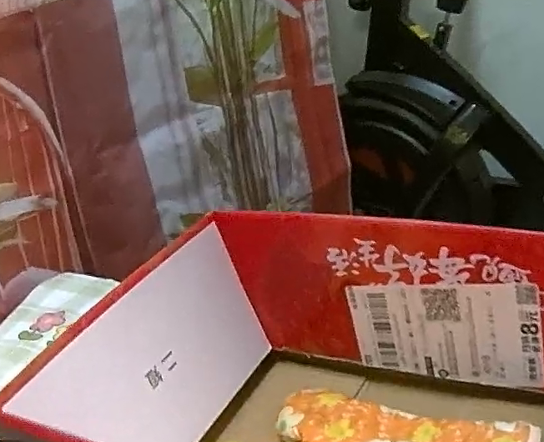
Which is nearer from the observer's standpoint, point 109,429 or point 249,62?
point 109,429

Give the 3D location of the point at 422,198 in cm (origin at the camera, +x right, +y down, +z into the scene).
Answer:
(27.1, -4.6, 111.8)

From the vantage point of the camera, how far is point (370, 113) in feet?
3.723

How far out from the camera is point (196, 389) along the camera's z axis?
40.1cm

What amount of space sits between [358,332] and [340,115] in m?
0.703

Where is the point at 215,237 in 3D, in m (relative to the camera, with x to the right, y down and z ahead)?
(-0.041, 0.011, 0.451)

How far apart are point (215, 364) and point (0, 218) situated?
1.264ft

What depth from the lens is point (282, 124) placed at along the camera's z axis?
0.982 m

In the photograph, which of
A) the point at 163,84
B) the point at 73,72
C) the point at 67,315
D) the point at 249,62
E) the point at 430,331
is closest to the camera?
the point at 430,331

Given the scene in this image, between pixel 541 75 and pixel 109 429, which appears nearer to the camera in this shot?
pixel 109 429

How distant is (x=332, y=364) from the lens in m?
0.450

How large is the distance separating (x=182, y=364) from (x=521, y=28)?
1.070 meters

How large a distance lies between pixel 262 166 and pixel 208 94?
0.153m

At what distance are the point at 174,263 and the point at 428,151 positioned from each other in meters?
0.760

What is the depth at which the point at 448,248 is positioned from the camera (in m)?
0.370

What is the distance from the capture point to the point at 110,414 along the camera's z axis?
13.42 inches

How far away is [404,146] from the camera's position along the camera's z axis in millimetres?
1115

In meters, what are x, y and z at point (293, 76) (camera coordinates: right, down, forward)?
(0.028, -0.232, 0.980)

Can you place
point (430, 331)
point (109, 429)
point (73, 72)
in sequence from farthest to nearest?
point (73, 72) → point (430, 331) → point (109, 429)

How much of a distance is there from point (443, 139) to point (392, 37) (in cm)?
20.7

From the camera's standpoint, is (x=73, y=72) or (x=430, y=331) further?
(x=73, y=72)

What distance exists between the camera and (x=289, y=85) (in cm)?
97.8

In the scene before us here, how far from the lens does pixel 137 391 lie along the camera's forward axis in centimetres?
36.1
